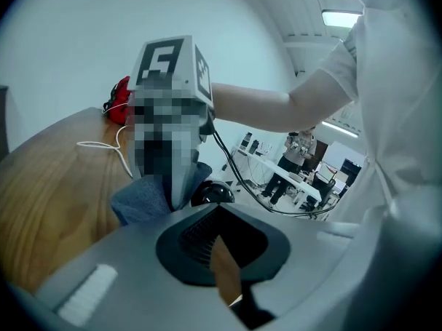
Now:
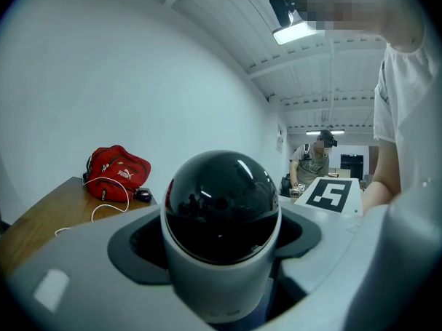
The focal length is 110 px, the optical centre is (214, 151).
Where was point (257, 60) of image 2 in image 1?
[297, 31]
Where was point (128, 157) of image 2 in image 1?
hidden
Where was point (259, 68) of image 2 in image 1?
[297, 39]
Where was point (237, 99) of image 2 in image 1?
[266, 62]
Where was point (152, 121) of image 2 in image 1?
hidden
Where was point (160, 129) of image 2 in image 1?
hidden
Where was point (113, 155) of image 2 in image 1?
hidden
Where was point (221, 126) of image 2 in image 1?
[245, 84]
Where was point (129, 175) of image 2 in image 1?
hidden
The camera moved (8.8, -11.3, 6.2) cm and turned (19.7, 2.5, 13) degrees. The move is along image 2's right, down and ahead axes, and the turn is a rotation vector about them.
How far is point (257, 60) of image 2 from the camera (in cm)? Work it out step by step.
Same point in image 1: (297, 31)
Lens distortion: too large to triangulate
Depth ≈ 166.9 cm
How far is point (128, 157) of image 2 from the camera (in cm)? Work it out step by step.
Same point in image 1: hidden, so can't triangulate
Depth ≈ 62.4 cm
